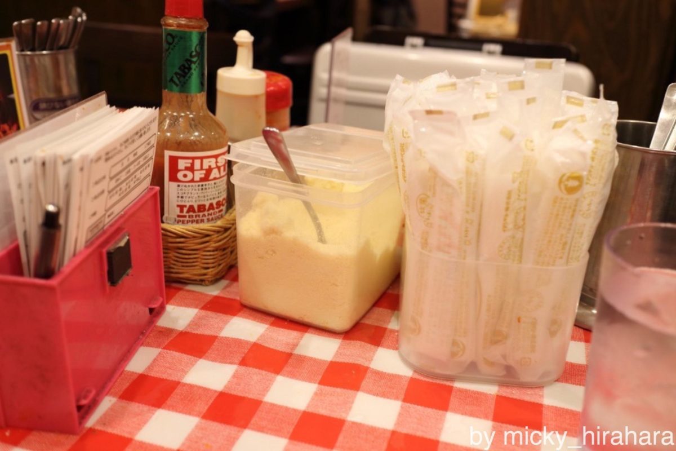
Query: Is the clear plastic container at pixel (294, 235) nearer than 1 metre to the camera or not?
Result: yep
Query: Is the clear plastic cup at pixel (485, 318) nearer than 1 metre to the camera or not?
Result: yep
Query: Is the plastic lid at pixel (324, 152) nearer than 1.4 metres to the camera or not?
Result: yep
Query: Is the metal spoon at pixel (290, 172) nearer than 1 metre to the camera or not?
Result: yep
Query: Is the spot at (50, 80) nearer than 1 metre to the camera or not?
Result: yep
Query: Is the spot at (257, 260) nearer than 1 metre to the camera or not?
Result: yep
